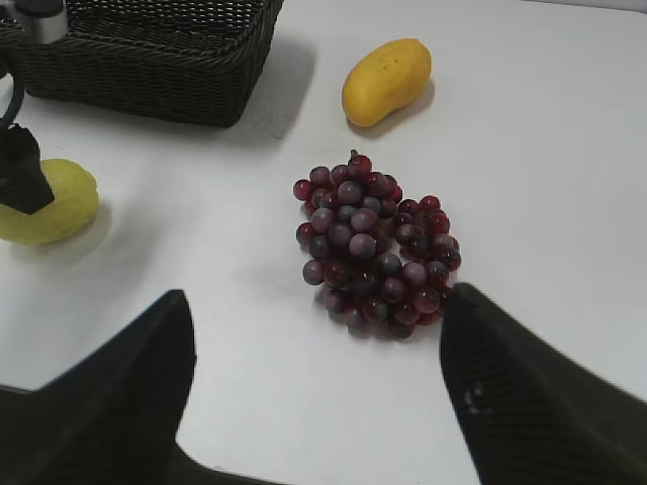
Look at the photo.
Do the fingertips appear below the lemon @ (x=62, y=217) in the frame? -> yes
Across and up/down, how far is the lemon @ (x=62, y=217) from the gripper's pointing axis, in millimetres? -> left: 195; down: 82
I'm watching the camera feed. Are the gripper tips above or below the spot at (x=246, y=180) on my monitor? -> below
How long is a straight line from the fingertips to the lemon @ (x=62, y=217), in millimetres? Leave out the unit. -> 335
